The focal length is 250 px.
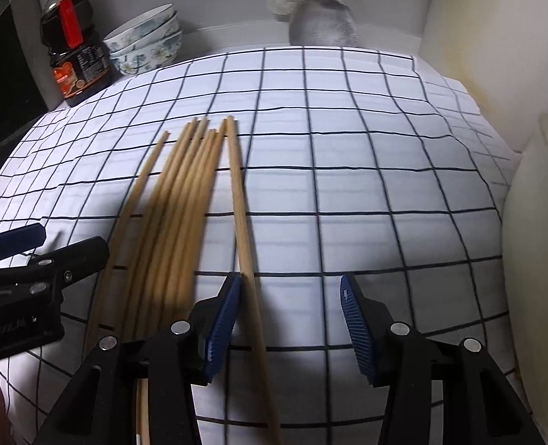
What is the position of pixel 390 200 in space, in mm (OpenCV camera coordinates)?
(76, -14, 151)

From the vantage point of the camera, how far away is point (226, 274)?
0.13 meters

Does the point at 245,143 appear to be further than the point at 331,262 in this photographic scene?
Yes

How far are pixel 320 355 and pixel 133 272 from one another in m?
0.11

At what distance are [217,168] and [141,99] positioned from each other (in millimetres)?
179

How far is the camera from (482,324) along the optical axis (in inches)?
3.86

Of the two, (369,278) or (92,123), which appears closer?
(369,278)

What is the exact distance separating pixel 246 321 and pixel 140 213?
0.346 feet

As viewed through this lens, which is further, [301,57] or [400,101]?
[301,57]

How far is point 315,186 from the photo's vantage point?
6.38 inches

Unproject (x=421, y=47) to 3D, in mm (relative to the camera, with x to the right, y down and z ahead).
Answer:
(255, -314, 310)

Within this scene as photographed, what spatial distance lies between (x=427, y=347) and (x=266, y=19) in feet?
1.47

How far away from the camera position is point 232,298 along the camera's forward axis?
106 mm

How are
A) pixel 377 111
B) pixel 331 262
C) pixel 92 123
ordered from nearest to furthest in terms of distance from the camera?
pixel 331 262, pixel 377 111, pixel 92 123

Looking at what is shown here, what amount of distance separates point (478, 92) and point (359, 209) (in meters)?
0.28

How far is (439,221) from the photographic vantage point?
0.14m

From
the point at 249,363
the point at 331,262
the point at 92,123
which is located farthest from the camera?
the point at 92,123

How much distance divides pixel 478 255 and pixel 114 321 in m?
0.23

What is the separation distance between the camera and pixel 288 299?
123 millimetres

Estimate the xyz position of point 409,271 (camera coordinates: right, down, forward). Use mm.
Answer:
(74, 27, 124)

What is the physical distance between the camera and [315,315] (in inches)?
4.60

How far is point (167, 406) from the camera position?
0.148ft

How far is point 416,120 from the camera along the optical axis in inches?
7.71
